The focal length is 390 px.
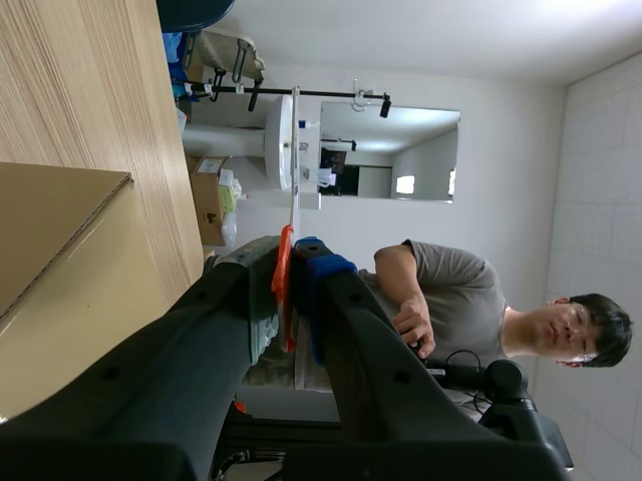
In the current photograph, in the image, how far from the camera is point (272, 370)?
98.5 cm

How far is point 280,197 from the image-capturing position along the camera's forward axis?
88.38 inches

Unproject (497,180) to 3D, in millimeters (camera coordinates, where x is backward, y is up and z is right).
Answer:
(-2237, 328, 976)

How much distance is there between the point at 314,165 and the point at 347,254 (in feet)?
1.817

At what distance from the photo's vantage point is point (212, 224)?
2.095 meters

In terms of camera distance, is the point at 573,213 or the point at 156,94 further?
the point at 573,213

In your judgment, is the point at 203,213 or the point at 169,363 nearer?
the point at 169,363

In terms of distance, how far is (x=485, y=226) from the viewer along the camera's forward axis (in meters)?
2.274

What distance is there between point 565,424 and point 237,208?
214.6 cm

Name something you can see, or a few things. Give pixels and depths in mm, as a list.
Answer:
- person [451,290]: 1020 mm

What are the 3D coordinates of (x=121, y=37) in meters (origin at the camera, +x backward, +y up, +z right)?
(-0.340, 0.176, -0.179)

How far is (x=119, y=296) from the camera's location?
160 millimetres

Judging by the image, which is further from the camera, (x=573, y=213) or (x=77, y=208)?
(x=573, y=213)

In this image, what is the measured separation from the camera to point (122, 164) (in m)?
0.356

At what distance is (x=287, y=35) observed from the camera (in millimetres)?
1816

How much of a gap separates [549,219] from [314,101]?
4.974 feet

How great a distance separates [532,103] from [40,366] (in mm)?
2526

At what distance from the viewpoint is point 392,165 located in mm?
2416
